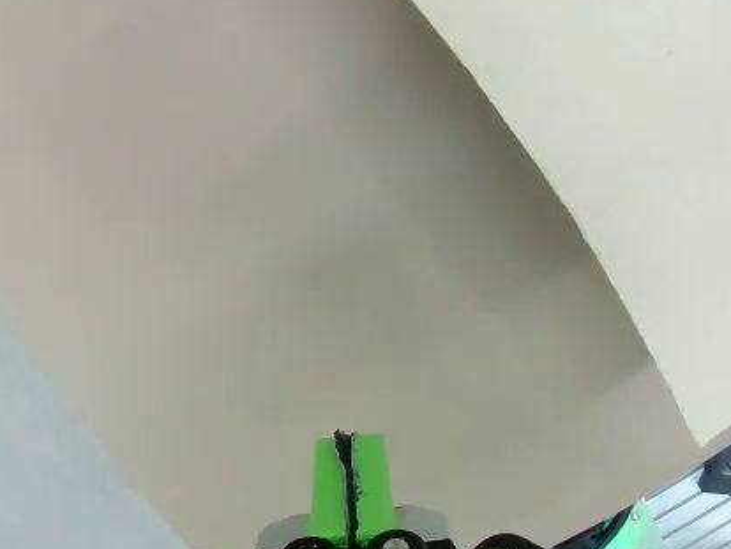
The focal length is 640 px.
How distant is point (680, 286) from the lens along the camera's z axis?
24.7 centimetres

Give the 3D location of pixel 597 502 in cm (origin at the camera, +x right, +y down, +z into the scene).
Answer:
(16.4, 15.5, 40.5)

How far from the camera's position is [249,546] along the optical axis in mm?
438

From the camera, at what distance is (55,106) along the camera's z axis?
36.8 centimetres

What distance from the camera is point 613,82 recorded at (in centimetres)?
23.1

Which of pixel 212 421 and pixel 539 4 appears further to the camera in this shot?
pixel 212 421

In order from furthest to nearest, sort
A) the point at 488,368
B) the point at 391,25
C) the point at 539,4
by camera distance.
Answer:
the point at 488,368, the point at 391,25, the point at 539,4

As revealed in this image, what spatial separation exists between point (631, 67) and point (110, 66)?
11.65 inches

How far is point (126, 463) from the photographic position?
43.0 cm

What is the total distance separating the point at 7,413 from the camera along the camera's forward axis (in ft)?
4.699

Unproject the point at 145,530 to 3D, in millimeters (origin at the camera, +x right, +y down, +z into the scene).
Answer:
(-552, 655, 1473)

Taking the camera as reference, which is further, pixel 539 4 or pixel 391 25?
pixel 391 25

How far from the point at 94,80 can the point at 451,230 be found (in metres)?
0.238

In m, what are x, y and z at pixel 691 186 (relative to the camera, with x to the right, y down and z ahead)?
(0.135, -0.037, 0.239)

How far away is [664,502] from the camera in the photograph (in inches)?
22.04

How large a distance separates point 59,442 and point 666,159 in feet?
5.114

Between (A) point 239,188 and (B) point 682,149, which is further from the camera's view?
(A) point 239,188

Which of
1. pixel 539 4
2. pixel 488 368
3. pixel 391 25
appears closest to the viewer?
pixel 539 4

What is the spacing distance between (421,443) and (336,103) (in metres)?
0.219

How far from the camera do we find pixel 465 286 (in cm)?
37.7

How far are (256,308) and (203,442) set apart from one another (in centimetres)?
10.8

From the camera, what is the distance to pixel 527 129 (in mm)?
233

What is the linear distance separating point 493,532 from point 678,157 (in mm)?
292
